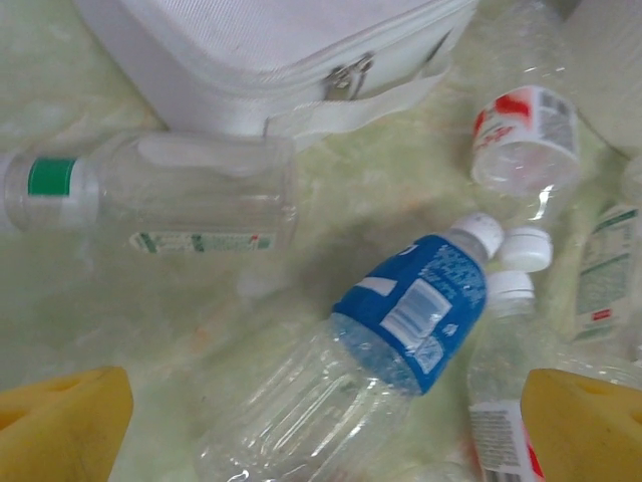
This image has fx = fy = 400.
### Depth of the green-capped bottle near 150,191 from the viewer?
0.198 metres.

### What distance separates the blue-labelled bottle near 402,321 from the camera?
0.188 metres.

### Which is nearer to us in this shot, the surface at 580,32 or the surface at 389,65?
The surface at 389,65.

